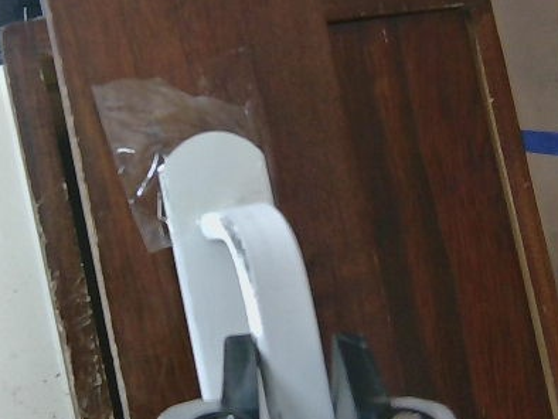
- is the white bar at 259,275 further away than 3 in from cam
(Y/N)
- Y
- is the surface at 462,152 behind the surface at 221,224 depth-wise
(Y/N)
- Y
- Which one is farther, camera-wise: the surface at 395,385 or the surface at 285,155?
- The surface at 395,385 is deeper.
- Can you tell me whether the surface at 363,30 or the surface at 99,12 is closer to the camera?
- The surface at 99,12 is closest.
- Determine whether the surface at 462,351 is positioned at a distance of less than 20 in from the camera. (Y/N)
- Y
